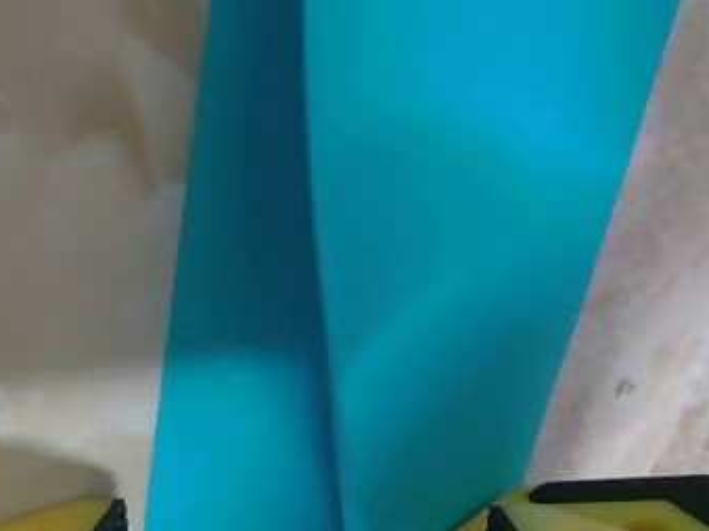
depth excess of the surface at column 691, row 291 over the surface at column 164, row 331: 5.5 in
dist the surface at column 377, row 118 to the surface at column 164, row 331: 1.4 in
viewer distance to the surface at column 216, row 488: 4.1 in
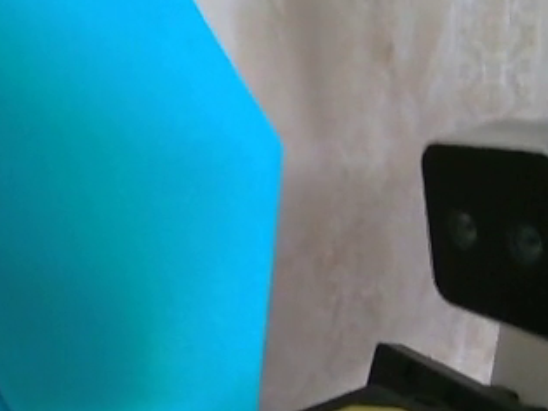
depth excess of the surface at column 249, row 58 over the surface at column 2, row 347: 3.3 in
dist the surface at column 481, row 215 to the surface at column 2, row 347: 4.1 in
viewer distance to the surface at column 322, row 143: 8.7 in
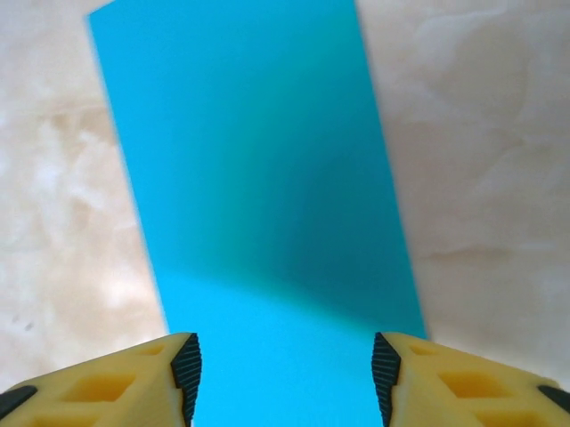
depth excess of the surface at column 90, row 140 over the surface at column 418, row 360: 2.7 in
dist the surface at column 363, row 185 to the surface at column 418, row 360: 2.1 in
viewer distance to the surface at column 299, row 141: 4.5 in
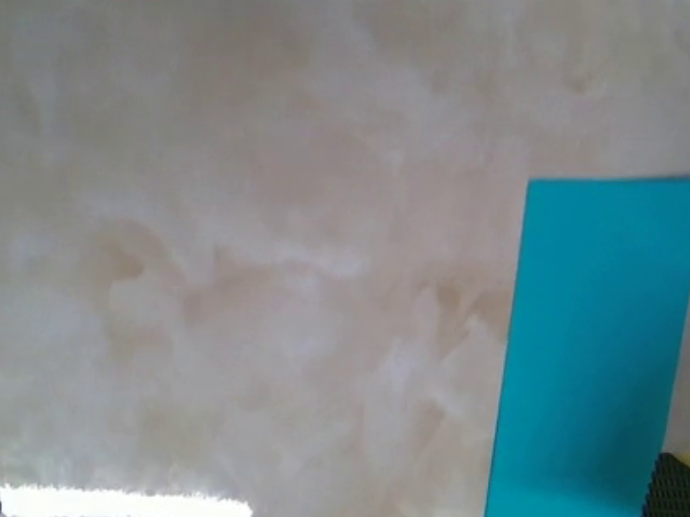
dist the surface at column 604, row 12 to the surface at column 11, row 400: 7.6 in
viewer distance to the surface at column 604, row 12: 8.0 in
